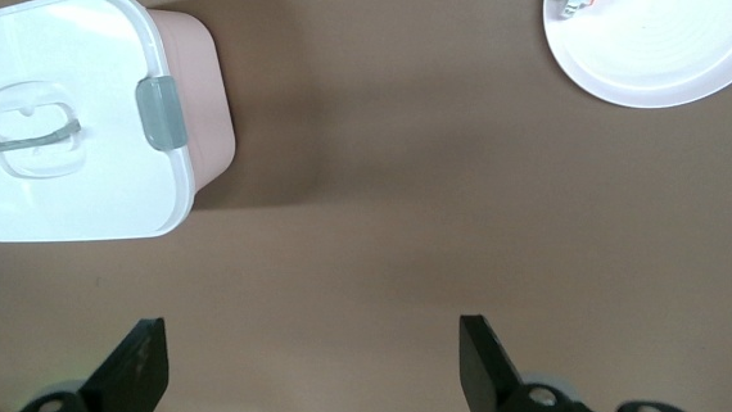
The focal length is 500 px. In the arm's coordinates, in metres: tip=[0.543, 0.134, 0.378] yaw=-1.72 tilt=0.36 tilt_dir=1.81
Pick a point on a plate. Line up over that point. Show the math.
Plate: pixel (664, 37)
Where the gripper would land: (454, 115)
Offset right in the picture ≈ 0.182 m
Offset up in the picture ≈ 0.080 m
Picture right, in the arm's axes = (cos(yaw), sin(yaw)) = (cos(-1.72), sin(-1.72)) = (-0.149, -0.989)
Picture up, in the arm's axes = (-sin(yaw), cos(yaw)) = (0.989, -0.149)
Move = offset right · picture right + offset up · picture up = 0.182 · (-0.149, -0.989) + 0.080 · (0.989, -0.149) = (0.052, -0.192) m
New position = tip + move = (0.543, 0.134) + (0.052, -0.192) = (0.595, -0.058) m
Length of the move = √(0.052² + (-0.192)²) = 0.199 m
Lined up before the move (within 0.02 m)? 0.199 ≥ 0.02, so no
